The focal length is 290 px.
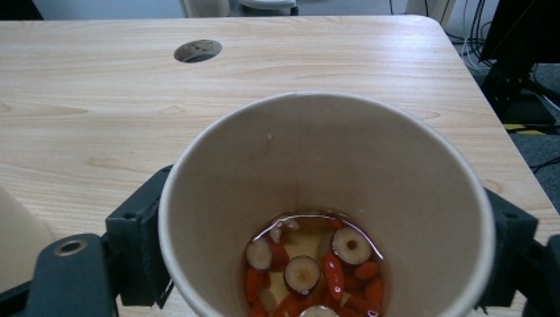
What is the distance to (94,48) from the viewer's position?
31.8 centimetres

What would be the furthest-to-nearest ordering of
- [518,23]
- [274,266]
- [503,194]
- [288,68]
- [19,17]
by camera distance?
[19,17] → [518,23] → [288,68] → [503,194] → [274,266]

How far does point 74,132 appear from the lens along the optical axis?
0.22m

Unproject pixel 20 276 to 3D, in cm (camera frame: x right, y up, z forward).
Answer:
(-10.9, -5.0, 12.0)

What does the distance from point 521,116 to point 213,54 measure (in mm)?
1305

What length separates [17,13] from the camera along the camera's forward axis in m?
1.20

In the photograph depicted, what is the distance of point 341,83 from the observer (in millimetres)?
241

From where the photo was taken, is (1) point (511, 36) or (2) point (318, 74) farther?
(1) point (511, 36)

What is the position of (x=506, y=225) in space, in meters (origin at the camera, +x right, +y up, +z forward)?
(0.049, -0.015, 0.062)

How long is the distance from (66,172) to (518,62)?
133.4 cm

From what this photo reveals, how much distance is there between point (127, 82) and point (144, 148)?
0.10 metres

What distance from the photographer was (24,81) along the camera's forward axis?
0.911 feet

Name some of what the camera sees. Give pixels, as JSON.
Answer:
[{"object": "paper cup", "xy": [324, 198]}]

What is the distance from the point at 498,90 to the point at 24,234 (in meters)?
1.40

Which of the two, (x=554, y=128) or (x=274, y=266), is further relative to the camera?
(x=554, y=128)

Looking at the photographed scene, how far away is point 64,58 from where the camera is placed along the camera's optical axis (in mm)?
304

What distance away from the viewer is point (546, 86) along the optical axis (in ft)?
3.97

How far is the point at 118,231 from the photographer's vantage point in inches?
2.44
